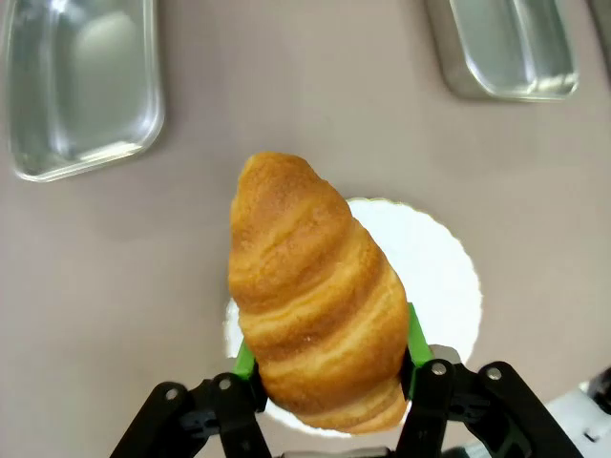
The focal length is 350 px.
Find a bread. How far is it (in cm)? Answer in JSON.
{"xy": [319, 293], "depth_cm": 10.1}
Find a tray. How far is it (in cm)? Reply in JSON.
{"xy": [501, 48], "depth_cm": 25.6}
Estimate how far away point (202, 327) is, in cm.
27.5
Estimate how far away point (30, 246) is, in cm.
24.2
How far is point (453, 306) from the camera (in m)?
0.29
